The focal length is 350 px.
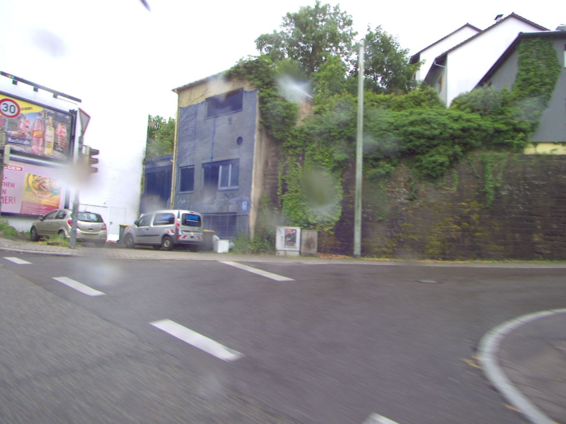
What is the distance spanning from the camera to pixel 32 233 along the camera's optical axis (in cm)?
1547

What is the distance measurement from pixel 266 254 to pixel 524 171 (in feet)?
43.3

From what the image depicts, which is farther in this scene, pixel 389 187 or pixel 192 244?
pixel 389 187

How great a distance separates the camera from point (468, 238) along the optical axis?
16428 mm

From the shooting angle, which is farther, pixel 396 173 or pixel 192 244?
pixel 396 173

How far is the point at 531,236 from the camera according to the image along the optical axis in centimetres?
1607

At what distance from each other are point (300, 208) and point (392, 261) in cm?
517

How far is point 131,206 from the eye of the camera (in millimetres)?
23102

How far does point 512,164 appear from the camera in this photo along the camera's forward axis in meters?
17.2

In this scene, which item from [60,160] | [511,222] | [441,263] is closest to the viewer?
[441,263]

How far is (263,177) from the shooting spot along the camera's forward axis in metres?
18.6

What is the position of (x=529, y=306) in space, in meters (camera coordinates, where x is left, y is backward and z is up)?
(-4.66, -6.50, -1.72)

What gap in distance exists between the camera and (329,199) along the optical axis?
58.9 ft

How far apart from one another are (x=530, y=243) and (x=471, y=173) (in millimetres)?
4083

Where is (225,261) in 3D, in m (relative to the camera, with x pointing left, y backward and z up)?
(1.86, -11.20, -1.55)

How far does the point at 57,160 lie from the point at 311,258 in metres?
15.0

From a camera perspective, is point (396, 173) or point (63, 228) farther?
point (396, 173)

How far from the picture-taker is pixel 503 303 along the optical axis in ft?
22.1

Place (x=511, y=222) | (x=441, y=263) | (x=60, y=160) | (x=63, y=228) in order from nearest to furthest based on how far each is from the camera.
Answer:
(x=63, y=228) < (x=441, y=263) < (x=511, y=222) < (x=60, y=160)

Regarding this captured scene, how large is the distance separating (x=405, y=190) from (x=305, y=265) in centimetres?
790

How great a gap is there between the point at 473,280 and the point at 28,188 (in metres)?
20.6

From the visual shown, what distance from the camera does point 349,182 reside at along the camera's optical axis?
1800 cm

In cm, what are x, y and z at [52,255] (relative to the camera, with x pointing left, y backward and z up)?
(581, -883, -107)
